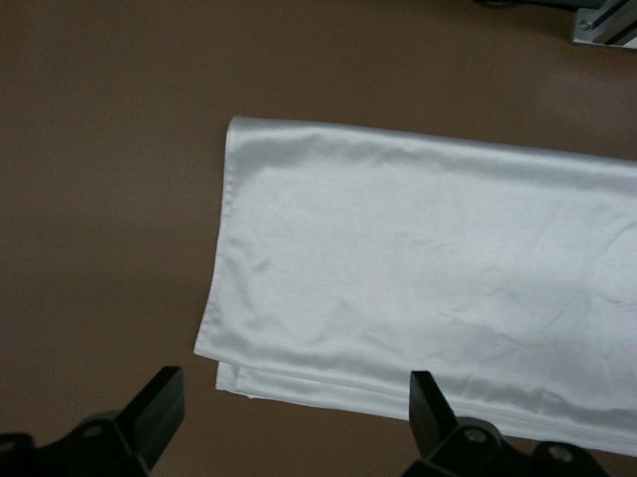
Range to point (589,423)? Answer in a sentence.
The camera is 46.4 cm from point (589,423).
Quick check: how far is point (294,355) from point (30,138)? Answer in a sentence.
That's roughly 45.9 cm.
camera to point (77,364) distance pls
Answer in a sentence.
Its depth is about 51.9 cm.
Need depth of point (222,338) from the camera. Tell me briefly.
Estimated at 49.1 cm.
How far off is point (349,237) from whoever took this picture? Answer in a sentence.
I'd estimate 48.8 cm.
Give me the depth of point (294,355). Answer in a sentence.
That's 48.9 cm.
